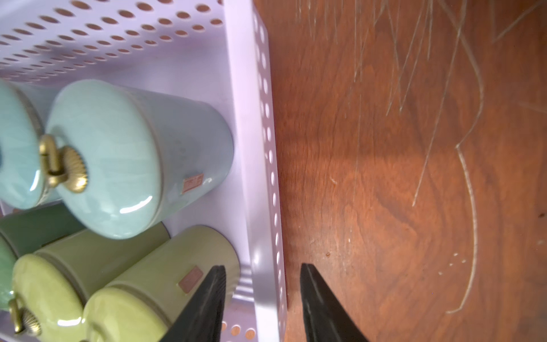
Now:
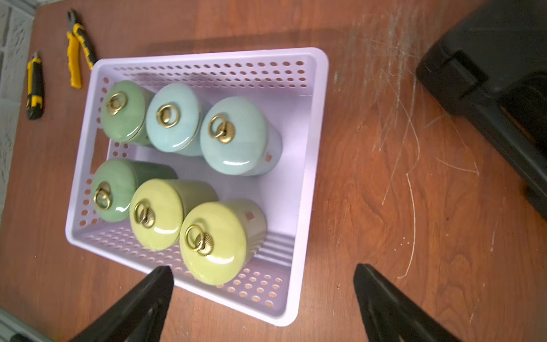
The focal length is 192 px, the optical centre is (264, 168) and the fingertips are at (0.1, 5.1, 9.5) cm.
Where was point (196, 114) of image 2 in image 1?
[29, 135]
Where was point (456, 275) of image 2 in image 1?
out of view
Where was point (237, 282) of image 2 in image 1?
out of view
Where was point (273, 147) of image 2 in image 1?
[203, 155]
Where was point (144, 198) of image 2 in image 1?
[16, 293]
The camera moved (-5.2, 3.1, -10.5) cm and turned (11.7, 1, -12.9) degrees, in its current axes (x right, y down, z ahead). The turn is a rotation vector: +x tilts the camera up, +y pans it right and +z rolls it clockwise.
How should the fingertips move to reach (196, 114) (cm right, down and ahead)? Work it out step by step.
Same point in image 1: (29, 135)
Lens distortion: small
Without the rotation = (29, 135) rotated by (-11.7, -1, 12.9) degrees = (39, 123)
Shift in x = 39 - 196 = -157 px
Pixels from centre = 39 - 264 = -225 px
Depth = (focal length * move right - pixels from centre * move ahead) / shift = (192 * (-5.2) - (-225) * (-10.5)) / (-157) = (-998.4 - 2362.5) / (-157) = -3360.9 / (-157) = 21.4 cm
Right of the camera: about -7.6 cm
Down from the camera: about -5.5 cm
Offset = (right, down, depth) - fingertips = (-7.6, -5.5, 21.4) - (0.1, 5.1, 9.5) = (-7.7, -10.6, 11.9) cm
Is that point where the fingertips would close? no
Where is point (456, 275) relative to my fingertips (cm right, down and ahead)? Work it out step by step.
Same point in image 1: out of view, so can't triangulate
Depth: about 20.4 cm
Right of the camera: about 20.5 cm
Down from the camera: about 10.6 cm
Offset = (right, down, depth) - fingertips = (20.5, 10.6, 20.4) - (0.1, 5.1, 9.5) = (20.4, 5.5, 10.9) cm
Is that point where the fingertips would close? no
